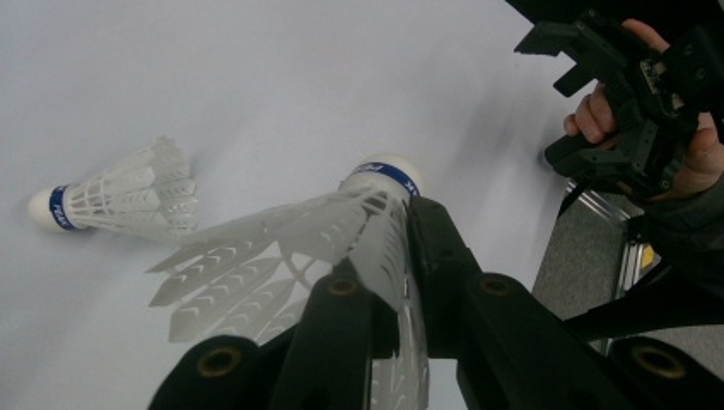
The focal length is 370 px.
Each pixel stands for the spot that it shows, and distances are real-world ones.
The estimated distance from the point at (627, 246) to the point at (622, 233) is 5.7 cm.
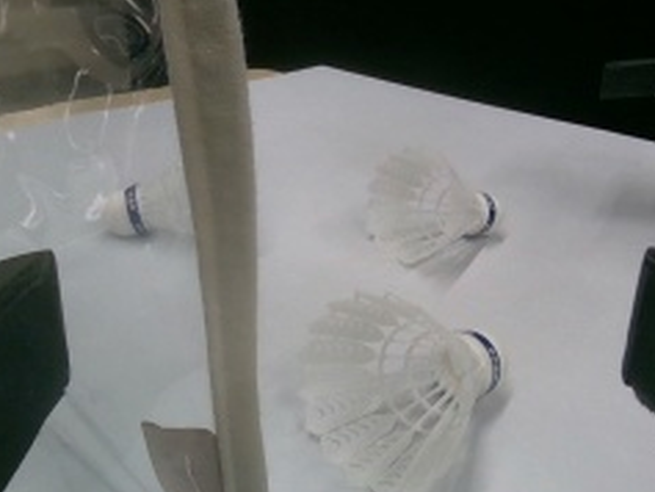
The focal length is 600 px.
The estimated distance from the point at (476, 487) to the point at (200, 208) is 15.2 cm.
